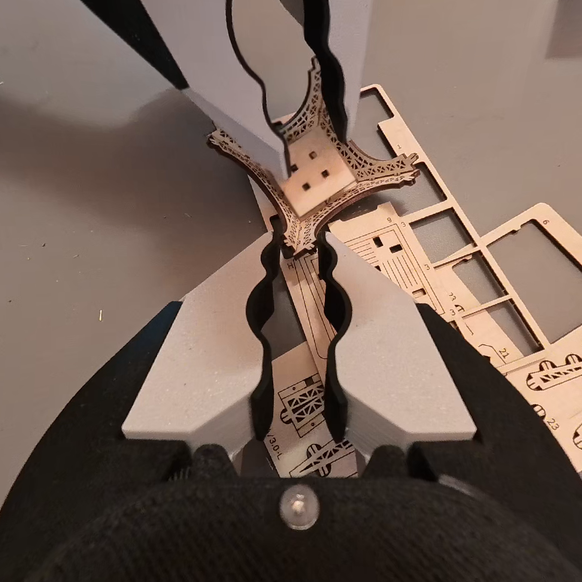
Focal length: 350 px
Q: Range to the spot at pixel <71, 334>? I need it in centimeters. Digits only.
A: 17.3
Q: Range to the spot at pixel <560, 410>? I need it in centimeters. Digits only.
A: 13.4
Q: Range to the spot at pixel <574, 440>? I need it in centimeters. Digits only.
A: 13.1
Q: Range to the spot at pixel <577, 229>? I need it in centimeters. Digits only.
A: 15.5
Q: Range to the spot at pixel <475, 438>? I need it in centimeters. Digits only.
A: 6.4
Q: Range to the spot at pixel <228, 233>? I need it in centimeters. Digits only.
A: 17.9
